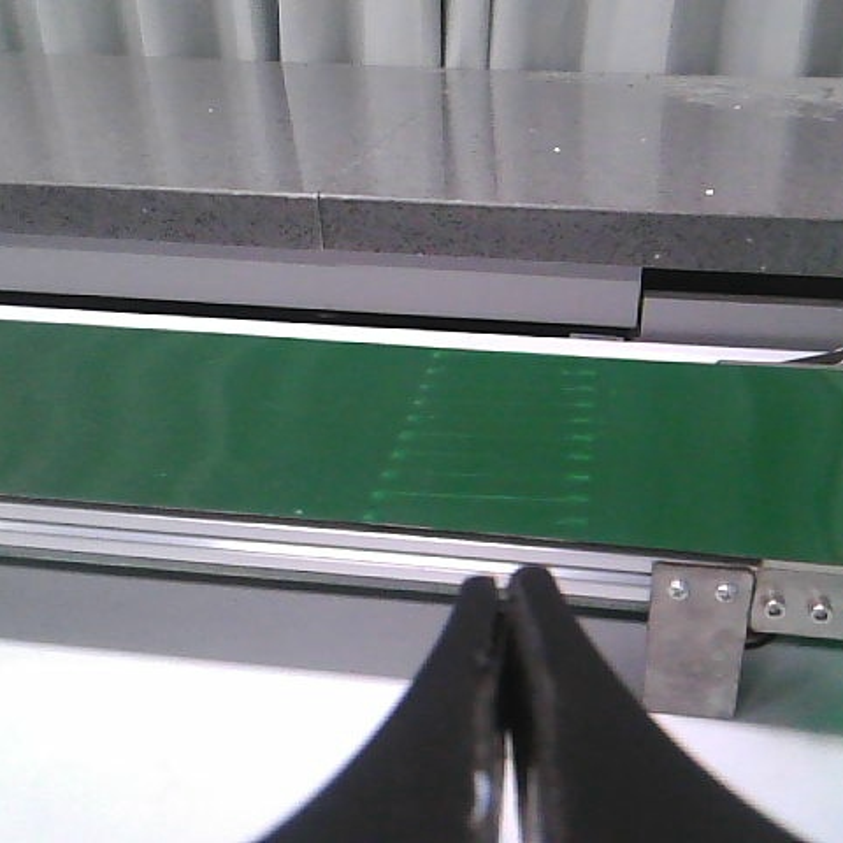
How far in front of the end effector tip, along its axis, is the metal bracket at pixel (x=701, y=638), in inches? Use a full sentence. Counting only the direction the gripper points, the metal bracket at pixel (x=701, y=638) is ahead of the jaw tips by 6.3 in.
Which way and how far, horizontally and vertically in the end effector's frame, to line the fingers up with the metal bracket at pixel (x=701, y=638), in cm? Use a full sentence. In the end effector's frame, pointing the fingers straight at the metal bracket at pixel (x=701, y=638) calls for a shift of 6.8 cm right and 11.5 cm down.
